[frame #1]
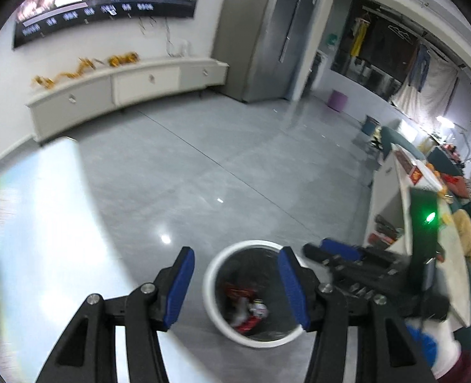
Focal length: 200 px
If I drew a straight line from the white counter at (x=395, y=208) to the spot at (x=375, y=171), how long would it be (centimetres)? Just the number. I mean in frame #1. 57.9
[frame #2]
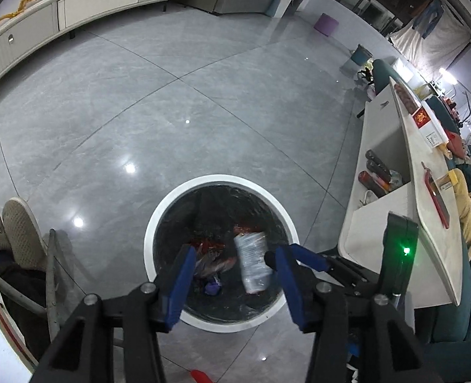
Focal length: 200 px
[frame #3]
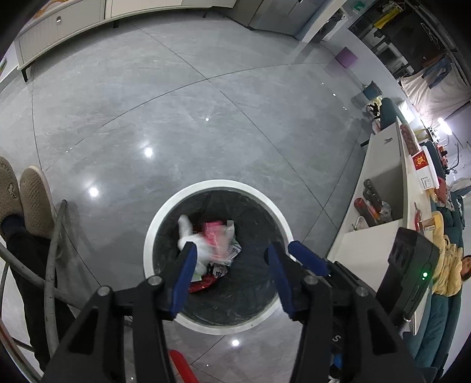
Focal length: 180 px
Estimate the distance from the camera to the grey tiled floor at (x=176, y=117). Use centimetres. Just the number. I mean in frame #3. 58.8
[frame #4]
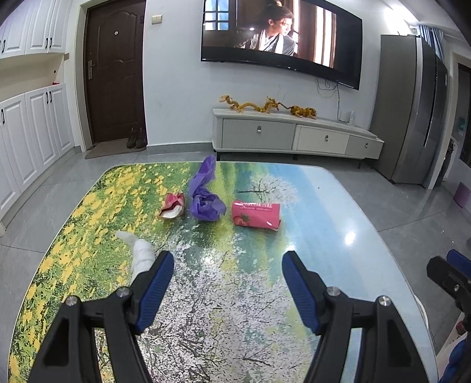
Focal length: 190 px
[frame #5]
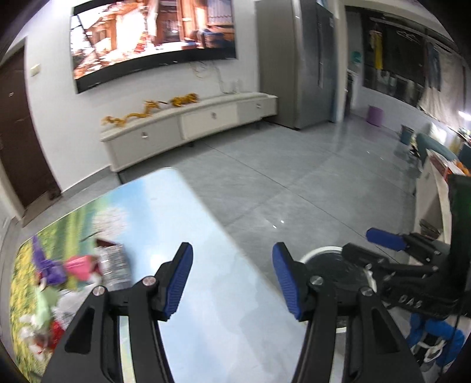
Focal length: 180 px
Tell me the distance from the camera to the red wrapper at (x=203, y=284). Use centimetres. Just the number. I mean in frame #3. 37.9
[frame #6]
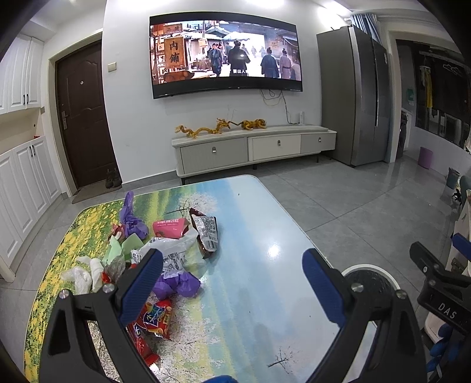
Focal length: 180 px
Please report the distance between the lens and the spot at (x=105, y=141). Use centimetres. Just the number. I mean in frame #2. 55.3
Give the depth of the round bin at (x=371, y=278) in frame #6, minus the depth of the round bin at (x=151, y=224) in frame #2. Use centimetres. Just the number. 14.3
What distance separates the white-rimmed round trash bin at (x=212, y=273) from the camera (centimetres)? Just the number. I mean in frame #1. 36.2
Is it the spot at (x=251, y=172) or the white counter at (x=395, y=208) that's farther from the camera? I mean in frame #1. spot at (x=251, y=172)
